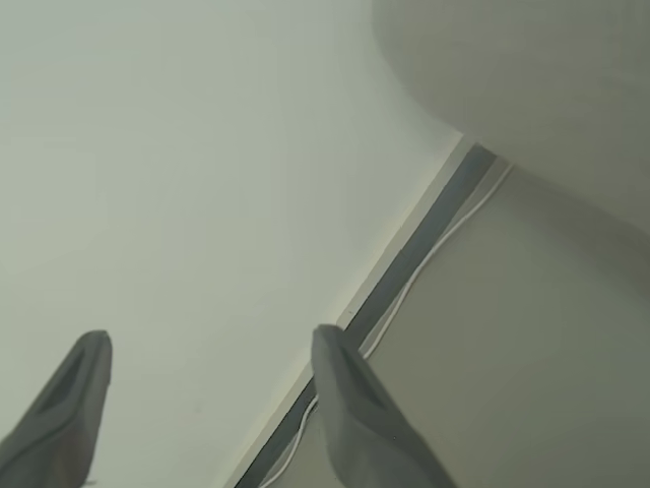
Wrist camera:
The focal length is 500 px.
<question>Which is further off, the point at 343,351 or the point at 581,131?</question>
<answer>Given the point at 343,351 and the point at 581,131, the farther one from the lens is the point at 581,131.</answer>
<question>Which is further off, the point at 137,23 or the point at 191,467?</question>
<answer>Given the point at 137,23 and the point at 191,467, the farther one from the lens is the point at 191,467.</answer>
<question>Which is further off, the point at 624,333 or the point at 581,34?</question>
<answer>Given the point at 624,333 and the point at 581,34, the farther one from the lens is the point at 624,333.</answer>
